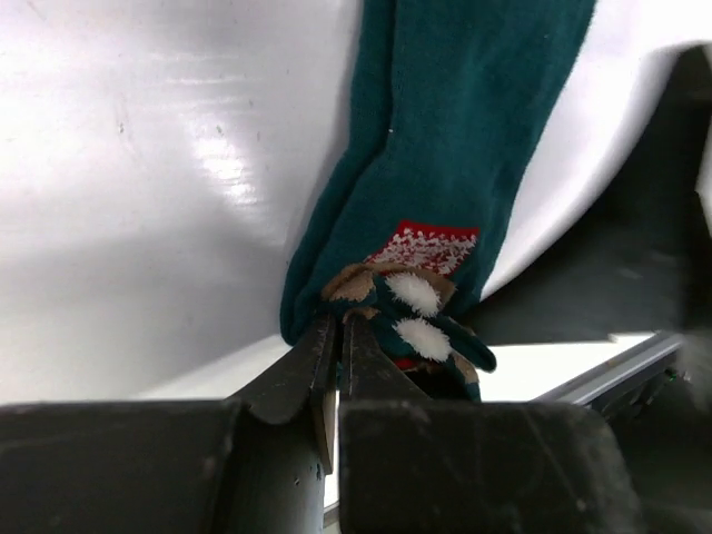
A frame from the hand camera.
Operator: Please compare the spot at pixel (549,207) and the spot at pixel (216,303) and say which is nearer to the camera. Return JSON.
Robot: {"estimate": "spot at pixel (216,303)"}
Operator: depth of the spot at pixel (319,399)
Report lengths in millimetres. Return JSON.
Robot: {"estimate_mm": 86}
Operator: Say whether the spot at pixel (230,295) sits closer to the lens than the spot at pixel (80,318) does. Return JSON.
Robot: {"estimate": false}
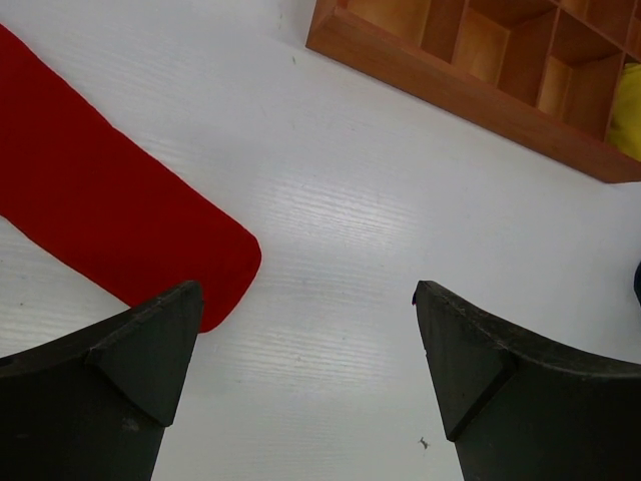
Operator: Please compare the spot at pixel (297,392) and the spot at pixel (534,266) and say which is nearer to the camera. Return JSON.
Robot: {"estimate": "spot at pixel (297,392)"}
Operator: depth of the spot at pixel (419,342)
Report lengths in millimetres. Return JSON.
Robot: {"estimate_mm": 326}
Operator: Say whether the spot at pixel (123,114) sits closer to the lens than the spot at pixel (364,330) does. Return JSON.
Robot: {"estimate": true}
